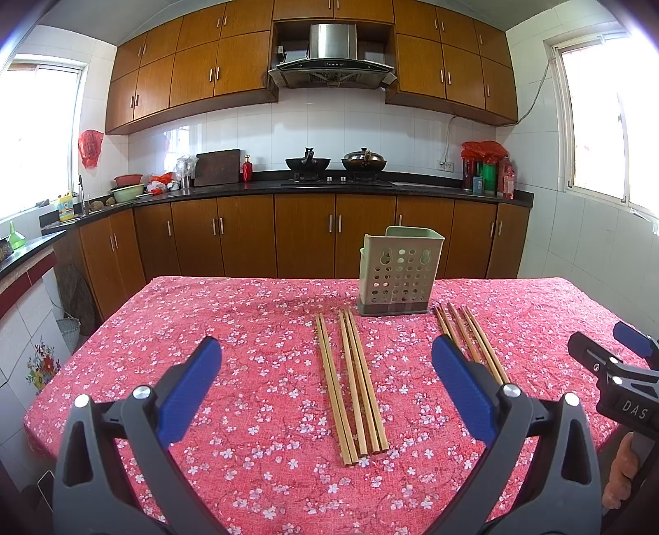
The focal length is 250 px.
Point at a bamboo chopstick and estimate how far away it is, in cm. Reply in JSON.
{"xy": [342, 320], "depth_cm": 41.1}
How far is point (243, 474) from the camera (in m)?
0.16
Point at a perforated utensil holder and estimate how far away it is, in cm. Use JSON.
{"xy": [399, 264], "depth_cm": 39.8}
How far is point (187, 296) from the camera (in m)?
0.47
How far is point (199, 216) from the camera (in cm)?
153.3
